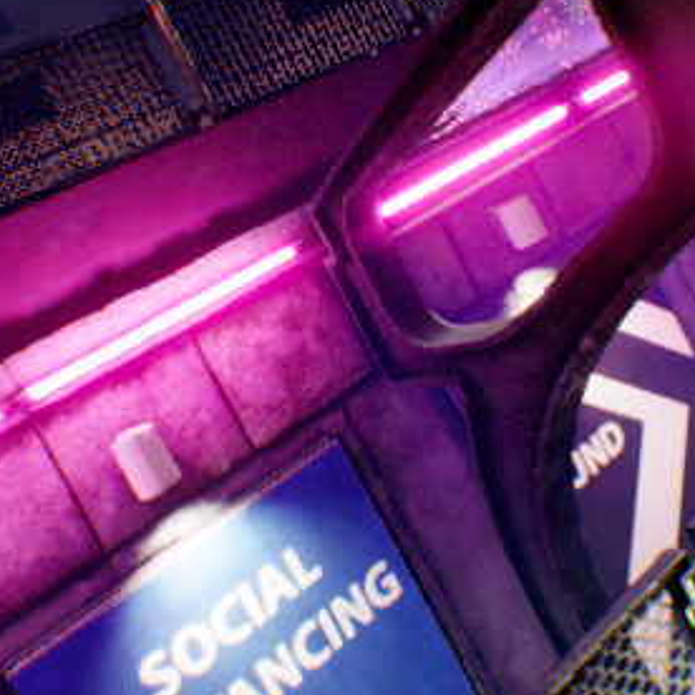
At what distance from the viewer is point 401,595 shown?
638 centimetres

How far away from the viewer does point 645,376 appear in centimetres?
770

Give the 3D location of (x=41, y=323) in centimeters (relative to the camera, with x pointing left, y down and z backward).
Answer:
(207, -18, -546)

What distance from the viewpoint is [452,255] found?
6942 millimetres

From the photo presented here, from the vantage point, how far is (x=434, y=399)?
6783 millimetres

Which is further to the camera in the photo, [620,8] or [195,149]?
[195,149]

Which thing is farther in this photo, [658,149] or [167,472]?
[167,472]

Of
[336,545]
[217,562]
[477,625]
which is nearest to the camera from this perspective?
[217,562]

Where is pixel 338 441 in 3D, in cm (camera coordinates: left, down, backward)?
(7, 68, -622)

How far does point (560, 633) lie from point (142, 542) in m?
2.96

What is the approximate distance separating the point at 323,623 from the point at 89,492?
193 centimetres

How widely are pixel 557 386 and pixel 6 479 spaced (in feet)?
11.4

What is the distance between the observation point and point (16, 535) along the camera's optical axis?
5289 mm

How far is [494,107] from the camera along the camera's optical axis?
23.2 feet

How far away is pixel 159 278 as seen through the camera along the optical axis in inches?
230

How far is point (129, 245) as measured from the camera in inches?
226

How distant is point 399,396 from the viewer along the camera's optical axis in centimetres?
664

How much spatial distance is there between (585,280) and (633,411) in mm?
4119

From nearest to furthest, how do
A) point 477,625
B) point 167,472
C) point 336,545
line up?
1. point 167,472
2. point 336,545
3. point 477,625

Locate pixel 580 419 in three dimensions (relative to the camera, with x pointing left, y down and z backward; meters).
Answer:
(-2.07, 0.60, -7.30)

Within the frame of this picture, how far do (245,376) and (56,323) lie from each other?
138cm

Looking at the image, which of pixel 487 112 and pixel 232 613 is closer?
pixel 232 613

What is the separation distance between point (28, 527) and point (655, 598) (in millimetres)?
4184
